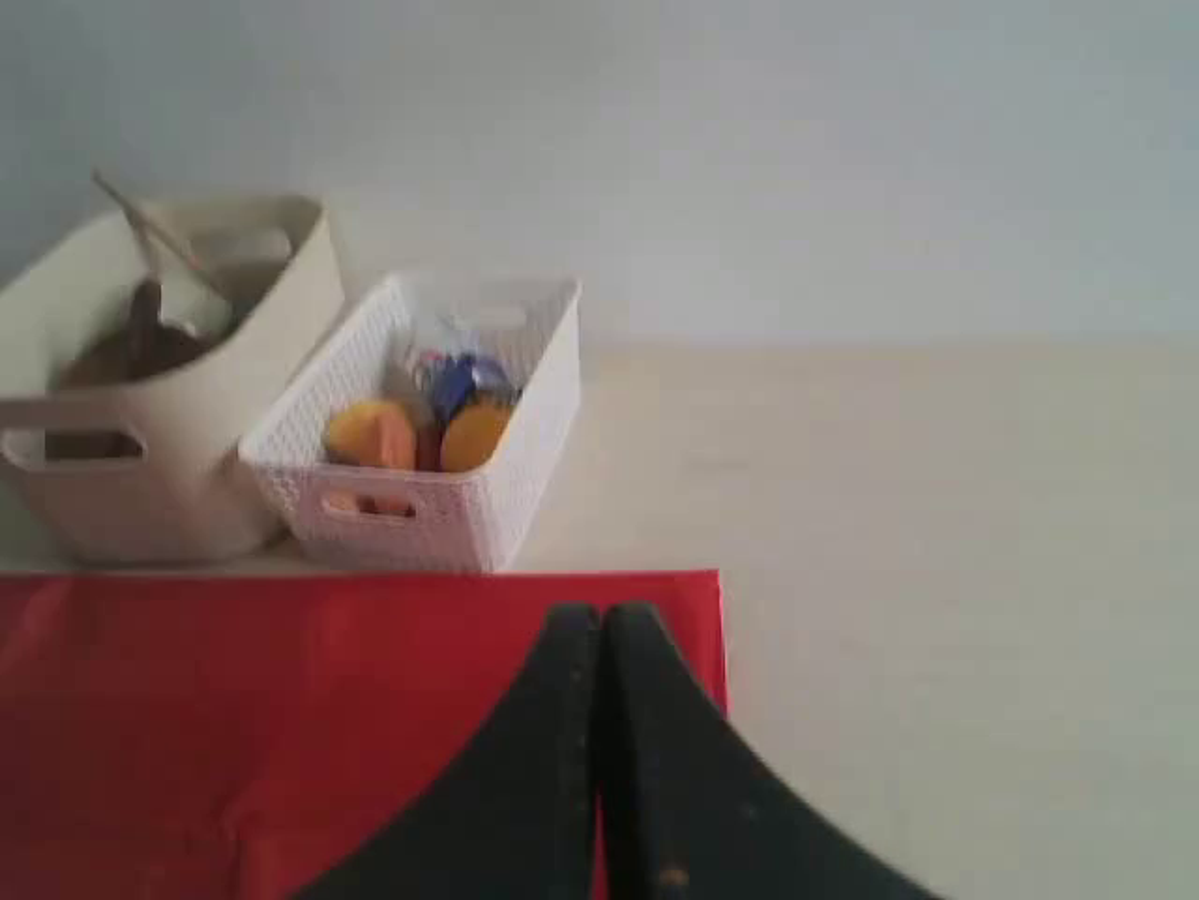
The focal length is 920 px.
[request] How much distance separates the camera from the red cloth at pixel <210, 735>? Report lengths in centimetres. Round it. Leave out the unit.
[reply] 45
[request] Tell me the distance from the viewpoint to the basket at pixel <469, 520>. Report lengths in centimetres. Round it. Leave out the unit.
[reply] 48
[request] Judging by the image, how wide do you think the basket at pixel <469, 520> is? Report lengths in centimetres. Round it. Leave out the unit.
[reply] 19
